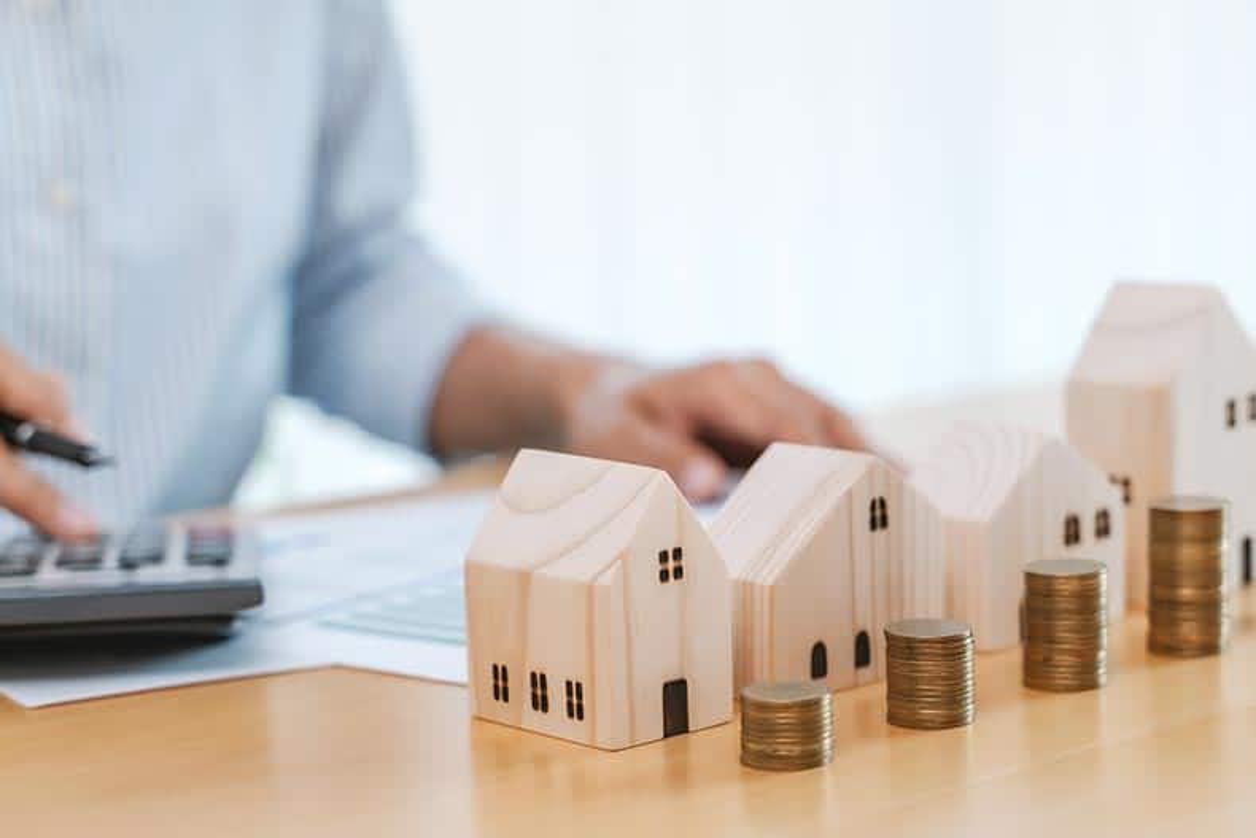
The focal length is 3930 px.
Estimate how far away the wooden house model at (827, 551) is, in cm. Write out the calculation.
Endpoints: (831, 449), (831, 688)
True size ≈ 5.4 cm
Size in the image = 688 - 449 = 239 px
Distance from the camera = focal length × true size / size in the image = 3930 × 5.4 / 239 = 88.8 cm
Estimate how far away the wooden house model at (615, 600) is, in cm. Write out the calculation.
Endpoints: (599, 458), (599, 748)
True size ≈ 6.3 cm
Size in the image = 748 - 458 = 290 px
Distance from the camera = focal length × true size / size in the image = 3930 × 6.3 / 290 = 85.4 cm
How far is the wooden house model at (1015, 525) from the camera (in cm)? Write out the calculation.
Endpoints: (998, 421), (998, 649)
True size ≈ 5.5 cm
Size in the image = 649 - 421 = 228 px
Distance from the camera = focal length × true size / size in the image = 3930 × 5.5 / 228 = 94.8 cm
